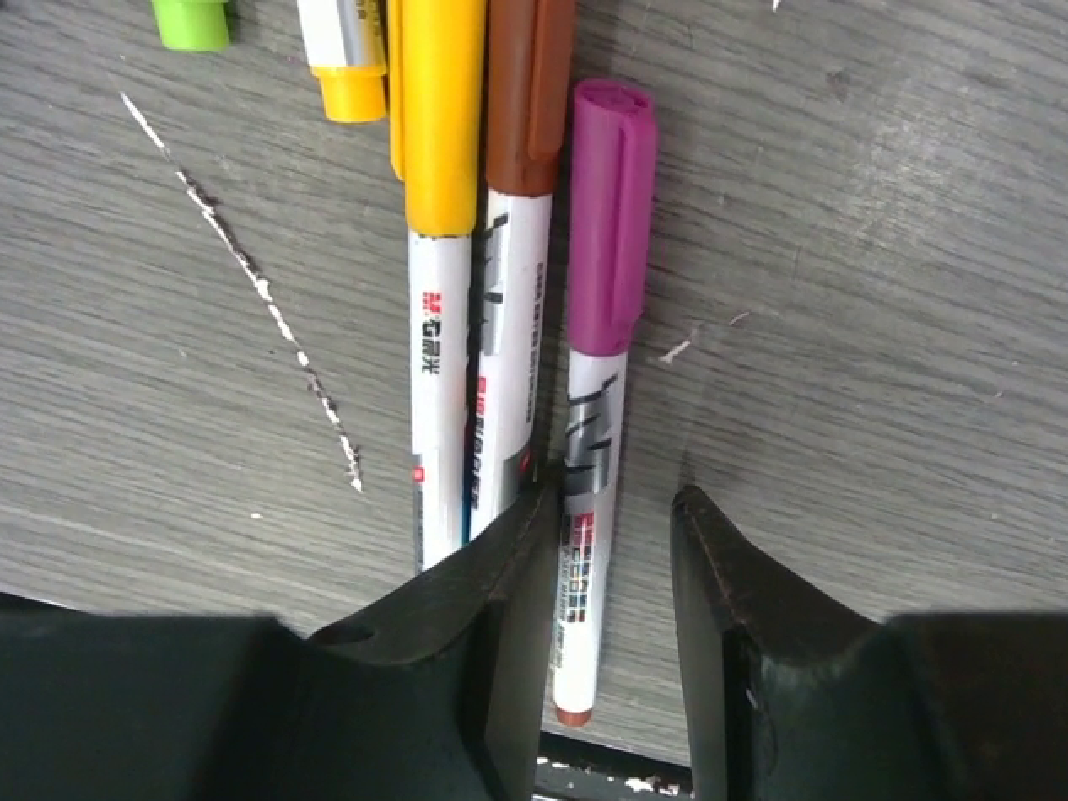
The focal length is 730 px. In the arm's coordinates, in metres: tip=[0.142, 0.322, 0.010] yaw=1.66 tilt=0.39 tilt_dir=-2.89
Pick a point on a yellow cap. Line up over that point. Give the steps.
Yellow cap: at (447, 68)
Where the gripper would land: (610, 502)
Error right in the picture ~ -0.021 m
Error up in the picture ~ 0.081 m
Picture right, in the arm's axes = (cos(yaw), sin(yaw)) = (cos(1.66), sin(1.66)) = (-0.089, 0.996)
Picture up, in the arm's axes = (-sin(yaw), cos(yaw)) = (-0.996, -0.089)
Move = error right * picture right + error up * picture up = -0.021 * (-0.089, 0.996) + 0.081 * (-0.996, -0.089) = (-0.079, -0.028) m
Target = tip + move = (0.142, 0.322) + (-0.079, -0.028) = (0.063, 0.294) m
Distance to move = sqrt((-0.079)**2 + (-0.028)**2) = 0.084 m
Lined up before the move (within 0.02 m)? 0.084 >= 0.02, so no
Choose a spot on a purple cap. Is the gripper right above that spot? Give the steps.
Purple cap: at (616, 130)
Where the gripper would land: (610, 502)
Error right in the picture ~ 0.003 m
Error up in the picture ~ 0.073 m
Picture right, in the arm's axes = (cos(yaw), sin(yaw)) = (cos(1.66), sin(1.66)) = (-0.089, 0.996)
Picture up, in the arm's axes = (-sin(yaw), cos(yaw)) = (-0.996, -0.089)
Move = error right * picture right + error up * picture up = 0.003 * (-0.089, 0.996) + 0.073 * (-0.996, -0.089) = (-0.073, -0.004) m
Target = tip + move = (0.142, 0.322) + (-0.073, -0.004) = (0.069, 0.318) m
Distance to move = sqrt((-0.073)**2 + (-0.004)**2) = 0.073 m
Lined up (within 0.02 m)? 0.073 >= 0.02, so no
